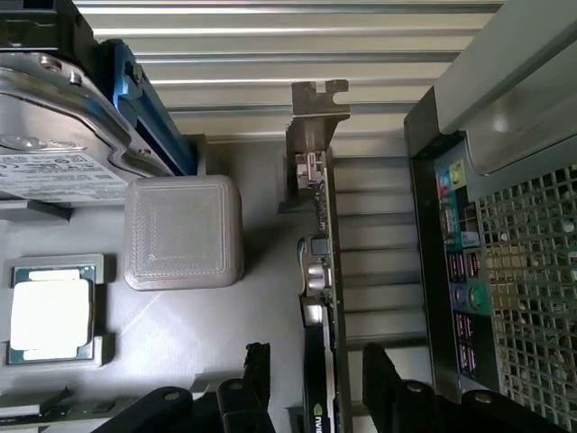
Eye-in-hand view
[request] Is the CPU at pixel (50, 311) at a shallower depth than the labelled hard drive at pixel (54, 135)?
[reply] no
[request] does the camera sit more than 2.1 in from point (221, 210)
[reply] yes
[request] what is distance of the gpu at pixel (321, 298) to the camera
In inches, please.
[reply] 6.1 in
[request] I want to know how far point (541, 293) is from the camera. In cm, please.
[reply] 14.5 cm
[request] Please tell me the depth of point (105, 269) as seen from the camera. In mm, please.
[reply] 213 mm
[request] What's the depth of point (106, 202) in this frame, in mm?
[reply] 210 mm
